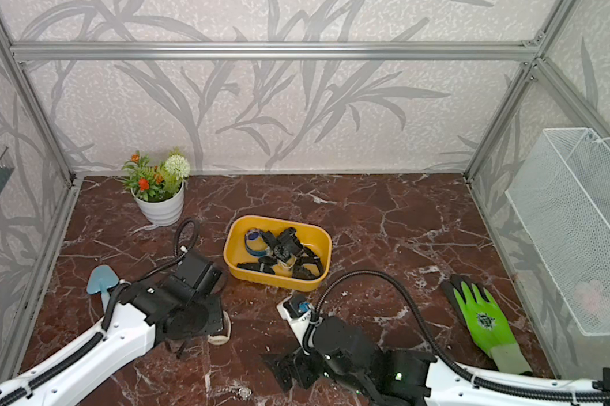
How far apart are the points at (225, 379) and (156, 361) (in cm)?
15.1
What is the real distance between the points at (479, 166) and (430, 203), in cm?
20.3
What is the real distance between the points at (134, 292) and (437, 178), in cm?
97.3
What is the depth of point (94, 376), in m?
0.488
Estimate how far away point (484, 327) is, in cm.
91.8
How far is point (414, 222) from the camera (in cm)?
111.9
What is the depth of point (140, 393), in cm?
84.7
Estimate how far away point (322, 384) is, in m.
0.857
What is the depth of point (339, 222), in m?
1.131
